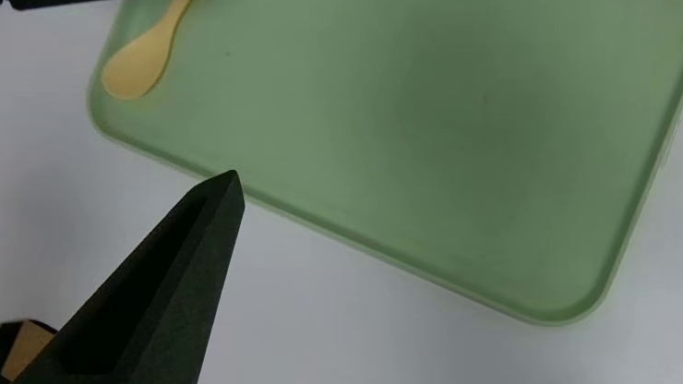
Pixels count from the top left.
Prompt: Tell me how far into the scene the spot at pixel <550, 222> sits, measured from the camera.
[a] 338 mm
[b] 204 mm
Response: [a] 338 mm

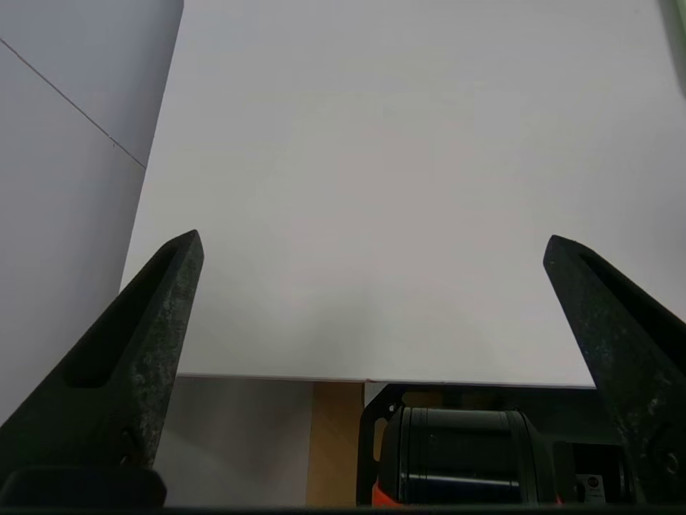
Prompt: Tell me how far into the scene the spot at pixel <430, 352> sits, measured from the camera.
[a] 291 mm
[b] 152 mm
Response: [a] 291 mm

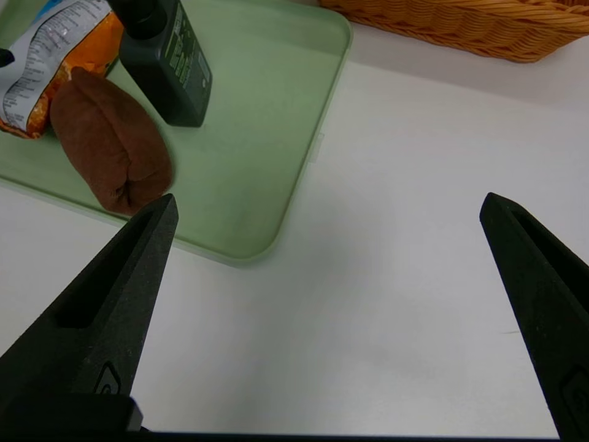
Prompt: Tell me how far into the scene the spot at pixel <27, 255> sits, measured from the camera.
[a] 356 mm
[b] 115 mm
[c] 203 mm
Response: [a] 356 mm

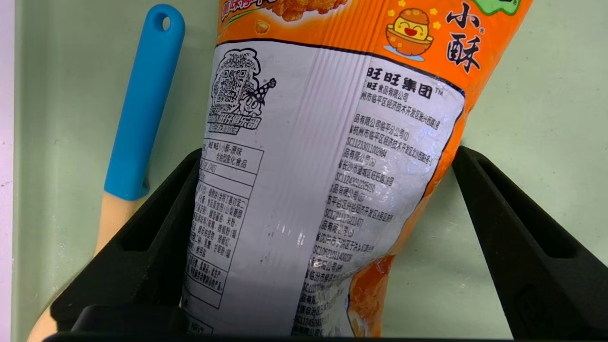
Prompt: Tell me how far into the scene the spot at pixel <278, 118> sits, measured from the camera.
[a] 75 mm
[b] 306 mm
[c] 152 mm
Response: [a] 75 mm

